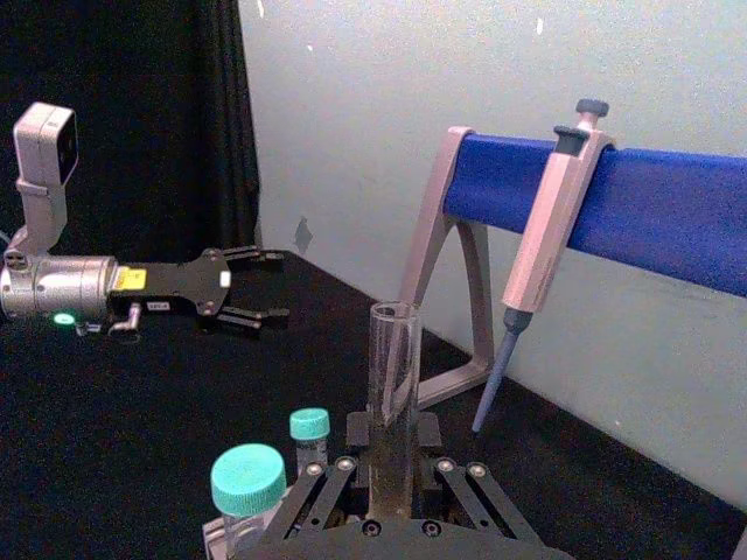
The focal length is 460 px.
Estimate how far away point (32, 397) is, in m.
0.458
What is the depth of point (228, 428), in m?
0.424
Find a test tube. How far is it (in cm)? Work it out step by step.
Pixel: (385, 407)
Opposite edges: (368, 409), (417, 411)
Apparent size = √((417 − 368)² + (411 − 409)²) = 49 px
Physical size ≈ 1.5 cm
Distance = focal length × physical size ÷ apparent size = 460 × 1.5 ÷ 49 = 14.1 cm
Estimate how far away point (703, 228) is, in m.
0.241
